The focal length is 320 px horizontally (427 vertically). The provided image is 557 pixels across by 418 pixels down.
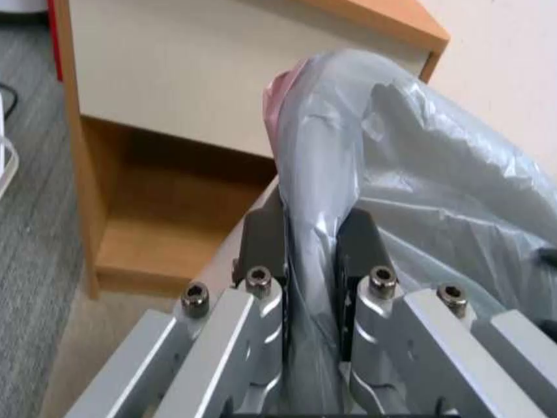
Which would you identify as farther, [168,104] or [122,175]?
[122,175]

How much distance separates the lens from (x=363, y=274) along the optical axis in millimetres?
96

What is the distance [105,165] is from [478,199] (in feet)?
1.577

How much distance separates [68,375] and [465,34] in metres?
0.915

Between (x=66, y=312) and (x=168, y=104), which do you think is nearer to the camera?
(x=168, y=104)

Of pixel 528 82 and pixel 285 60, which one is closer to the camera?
pixel 285 60

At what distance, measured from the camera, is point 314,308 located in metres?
0.104

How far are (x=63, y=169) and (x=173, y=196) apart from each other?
0.807 ft

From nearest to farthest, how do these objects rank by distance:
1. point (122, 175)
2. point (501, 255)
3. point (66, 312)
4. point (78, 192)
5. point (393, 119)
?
1. point (393, 119)
2. point (501, 255)
3. point (78, 192)
4. point (66, 312)
5. point (122, 175)

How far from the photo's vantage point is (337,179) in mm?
110

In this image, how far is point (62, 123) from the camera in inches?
27.76

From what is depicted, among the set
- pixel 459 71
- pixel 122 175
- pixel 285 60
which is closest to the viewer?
pixel 285 60

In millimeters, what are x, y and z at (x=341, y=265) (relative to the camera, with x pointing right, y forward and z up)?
(20, 102, -13)

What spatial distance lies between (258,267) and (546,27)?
960 mm

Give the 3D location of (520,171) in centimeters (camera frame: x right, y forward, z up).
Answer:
(11.5, 15.1, 1.3)

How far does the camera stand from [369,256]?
10.2cm

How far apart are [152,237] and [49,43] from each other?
62.8 centimetres

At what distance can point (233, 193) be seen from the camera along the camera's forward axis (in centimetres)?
66.1

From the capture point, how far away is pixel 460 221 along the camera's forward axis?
0.160m

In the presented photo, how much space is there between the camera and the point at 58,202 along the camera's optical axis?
1.953 ft

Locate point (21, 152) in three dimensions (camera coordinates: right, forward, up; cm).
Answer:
(-52.1, 62.9, 8.5)

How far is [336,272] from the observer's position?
107 millimetres

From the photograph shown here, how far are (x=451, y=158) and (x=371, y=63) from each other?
0.054m
